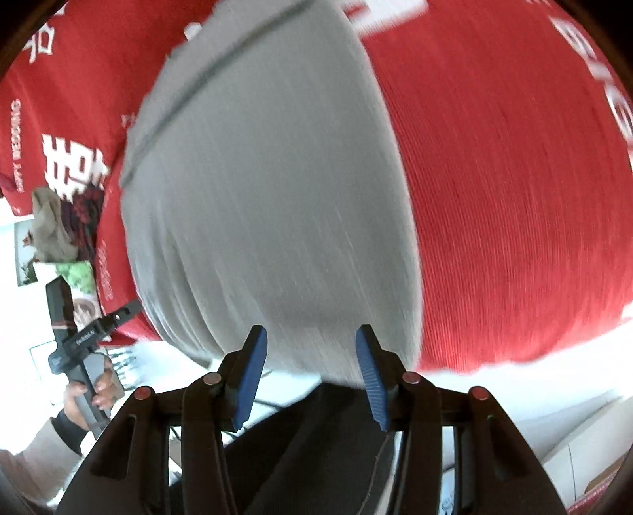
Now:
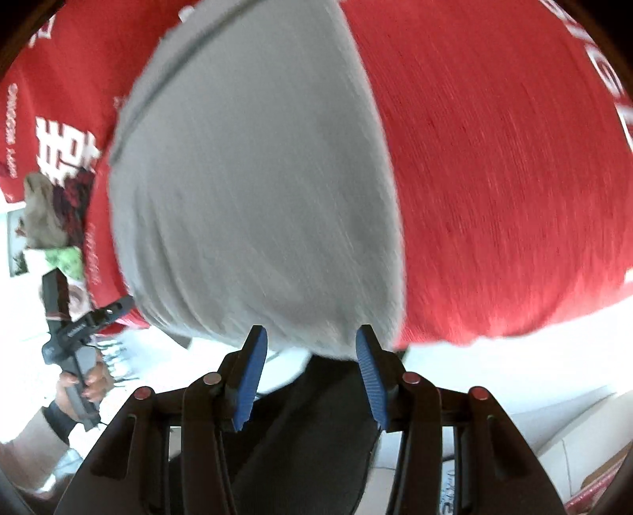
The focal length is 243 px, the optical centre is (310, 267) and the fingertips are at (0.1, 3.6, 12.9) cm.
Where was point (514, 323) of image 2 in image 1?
[518, 354]
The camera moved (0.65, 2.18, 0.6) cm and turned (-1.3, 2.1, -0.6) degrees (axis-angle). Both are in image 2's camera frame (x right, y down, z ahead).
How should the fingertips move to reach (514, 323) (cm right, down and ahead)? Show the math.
In image 1: (518, 354)
Lens distortion: too large to triangulate
Estimated depth ≈ 11.0 cm
Right of the camera ≈ 13.0 cm
Down from the camera ≈ 3.6 cm
Offset = (right, down, depth) - fingertips = (13.0, 3.6, 11.0) - (0.1, 3.6, 12.9) = (12.9, 0.0, -1.9) cm
Would closing now pinch that exact spot? no
